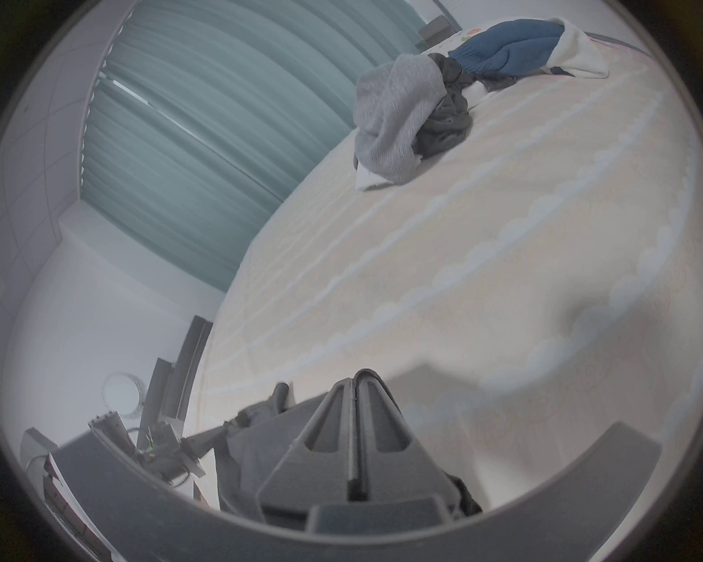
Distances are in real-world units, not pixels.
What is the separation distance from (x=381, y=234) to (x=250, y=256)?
0.957 m

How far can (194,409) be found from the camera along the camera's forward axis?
509 millimetres

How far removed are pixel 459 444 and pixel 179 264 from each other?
2.850 m

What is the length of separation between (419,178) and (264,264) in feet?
1.691

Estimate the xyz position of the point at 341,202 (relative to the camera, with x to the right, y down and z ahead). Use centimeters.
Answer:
(-1.8, -15.2, 35.0)

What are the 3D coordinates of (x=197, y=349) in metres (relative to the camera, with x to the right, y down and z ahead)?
(-1.766, 0.777, 1.746)

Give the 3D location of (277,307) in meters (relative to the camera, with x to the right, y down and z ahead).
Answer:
(-0.131, 0.046, 0.321)

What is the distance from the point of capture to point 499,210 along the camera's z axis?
117 mm

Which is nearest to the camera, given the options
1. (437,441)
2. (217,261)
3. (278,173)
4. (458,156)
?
(437,441)

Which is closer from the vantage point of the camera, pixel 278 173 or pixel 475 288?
pixel 475 288

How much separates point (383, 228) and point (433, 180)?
0.264ft

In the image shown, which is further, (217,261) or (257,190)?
(217,261)

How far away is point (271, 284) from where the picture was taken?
1.340 ft

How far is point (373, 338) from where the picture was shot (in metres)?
0.149

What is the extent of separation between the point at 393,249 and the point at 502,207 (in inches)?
4.06

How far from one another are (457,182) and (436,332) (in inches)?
5.81

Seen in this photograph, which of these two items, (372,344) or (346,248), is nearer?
(372,344)

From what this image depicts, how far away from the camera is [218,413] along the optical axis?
31.7 centimetres

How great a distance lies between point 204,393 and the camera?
474 mm

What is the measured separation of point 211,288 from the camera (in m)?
2.137

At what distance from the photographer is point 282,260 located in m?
0.437

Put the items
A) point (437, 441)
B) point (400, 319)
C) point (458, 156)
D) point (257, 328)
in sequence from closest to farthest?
point (437, 441)
point (400, 319)
point (458, 156)
point (257, 328)

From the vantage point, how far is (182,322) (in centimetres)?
179.8
